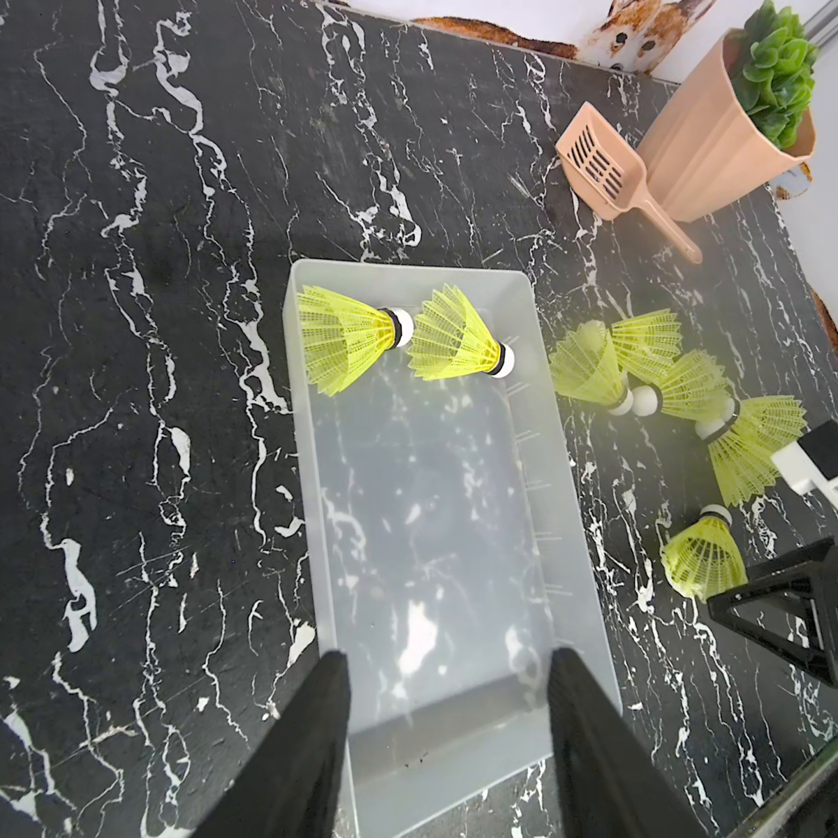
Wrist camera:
After exchanging the two side halves of this picture, would the right half contain the neon yellow plastic shuttlecock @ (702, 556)?
Answer:
no
Swinging the camera left or right: which one points it more at the neon yellow plastic shuttlecock?
Answer:
right
